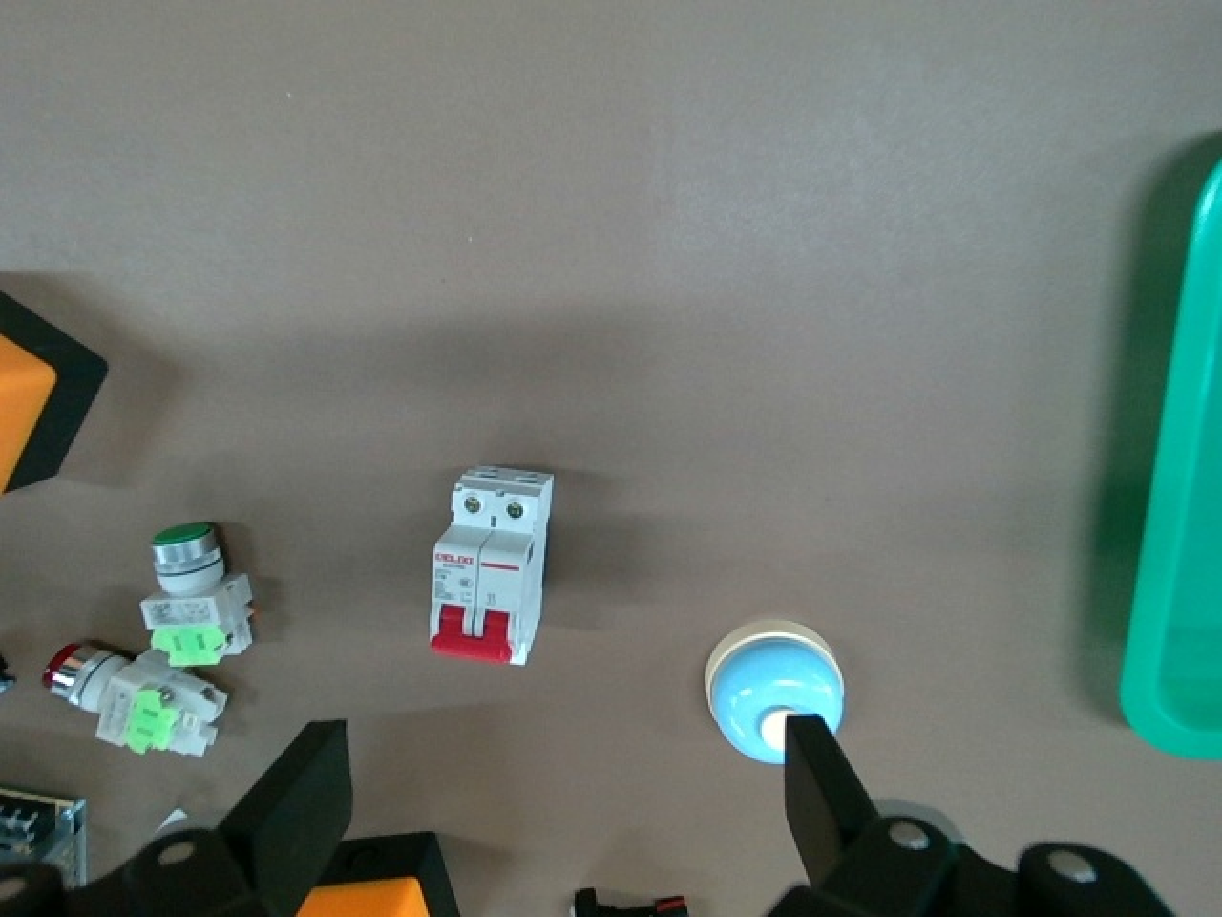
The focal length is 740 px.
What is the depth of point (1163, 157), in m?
0.288
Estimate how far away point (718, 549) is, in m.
0.344
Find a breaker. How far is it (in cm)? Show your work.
Pixel: (489, 554)
Edge pixels: (480, 659), (498, 469)
Size in the image = √((498 - 480)² + (659 - 469)²) = 191 px
Actual size ≈ 8.0 cm
Depth = focal length · actual size / size in the image = 740 · 8.0 / 191 = 31.0 cm
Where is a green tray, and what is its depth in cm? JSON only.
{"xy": [1173, 658], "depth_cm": 33.9}
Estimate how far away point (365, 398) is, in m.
0.339
